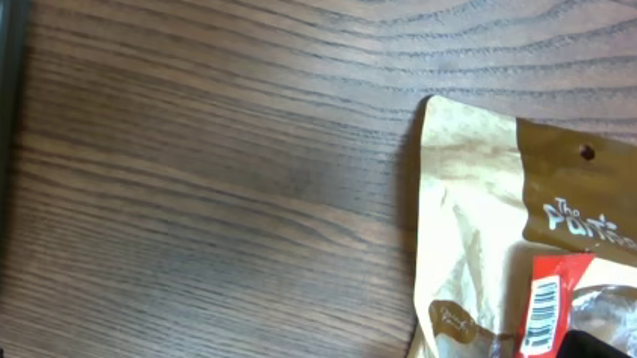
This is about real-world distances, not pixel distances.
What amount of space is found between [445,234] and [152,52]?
0.156m

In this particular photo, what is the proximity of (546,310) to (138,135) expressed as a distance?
0.641 ft

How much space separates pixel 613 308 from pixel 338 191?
0.129m

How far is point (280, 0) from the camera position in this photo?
22.2 cm

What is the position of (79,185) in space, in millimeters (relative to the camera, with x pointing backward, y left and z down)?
(-231, 118, 3)

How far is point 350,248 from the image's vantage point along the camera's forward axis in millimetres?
248

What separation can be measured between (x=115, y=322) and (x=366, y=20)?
0.197 metres

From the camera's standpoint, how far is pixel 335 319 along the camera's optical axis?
0.256 meters

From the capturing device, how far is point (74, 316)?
9.65 inches

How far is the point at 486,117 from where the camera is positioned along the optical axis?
0.239m

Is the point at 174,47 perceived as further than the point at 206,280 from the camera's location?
No

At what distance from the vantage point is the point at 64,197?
0.761 ft

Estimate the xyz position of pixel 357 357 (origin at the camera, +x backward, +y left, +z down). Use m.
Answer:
(-0.261, -0.020, 0.094)

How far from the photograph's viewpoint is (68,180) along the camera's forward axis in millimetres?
230

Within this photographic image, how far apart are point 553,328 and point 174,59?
20.1 cm

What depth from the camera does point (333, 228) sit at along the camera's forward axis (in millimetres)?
246

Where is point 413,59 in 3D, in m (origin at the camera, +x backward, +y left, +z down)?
(-0.232, -0.043, -0.055)

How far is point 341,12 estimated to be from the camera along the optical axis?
0.739 feet

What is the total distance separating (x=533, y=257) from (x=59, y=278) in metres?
0.224

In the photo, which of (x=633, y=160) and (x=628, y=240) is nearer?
(x=628, y=240)
